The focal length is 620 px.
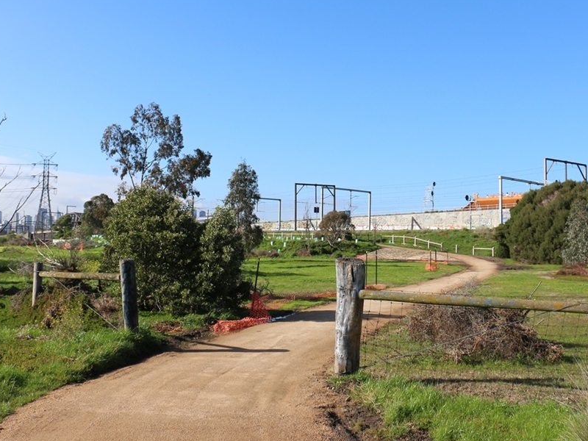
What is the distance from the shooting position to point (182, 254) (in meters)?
13.4

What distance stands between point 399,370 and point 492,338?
1657 millimetres

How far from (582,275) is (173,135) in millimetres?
23994

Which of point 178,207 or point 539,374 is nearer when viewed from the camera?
point 539,374

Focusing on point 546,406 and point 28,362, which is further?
point 28,362

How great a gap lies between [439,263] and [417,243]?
1826 centimetres

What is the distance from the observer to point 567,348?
32.3 ft

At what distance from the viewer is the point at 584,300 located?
54.7ft

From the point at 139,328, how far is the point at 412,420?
5.31 metres

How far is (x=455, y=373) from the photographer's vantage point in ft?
25.7

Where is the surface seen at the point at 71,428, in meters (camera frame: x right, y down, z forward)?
(-2.06, 1.93, 5.77)

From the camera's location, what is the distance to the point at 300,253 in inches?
1710

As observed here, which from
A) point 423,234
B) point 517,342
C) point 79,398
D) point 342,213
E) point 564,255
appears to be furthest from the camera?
point 423,234

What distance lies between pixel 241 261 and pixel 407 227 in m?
53.8

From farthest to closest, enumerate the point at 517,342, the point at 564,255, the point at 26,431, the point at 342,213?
1. the point at 342,213
2. the point at 564,255
3. the point at 517,342
4. the point at 26,431

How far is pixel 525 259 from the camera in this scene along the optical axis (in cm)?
4084

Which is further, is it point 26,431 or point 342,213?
point 342,213

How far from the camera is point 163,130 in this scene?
3760cm

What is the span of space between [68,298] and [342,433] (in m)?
7.22

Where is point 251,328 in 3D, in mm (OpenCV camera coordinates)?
(-819, 2055, 11800)

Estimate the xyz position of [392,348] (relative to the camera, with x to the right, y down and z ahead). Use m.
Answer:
(1.49, 1.94, 9.38)

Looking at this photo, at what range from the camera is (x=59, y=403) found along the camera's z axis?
662 cm

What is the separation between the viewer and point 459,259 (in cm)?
3844
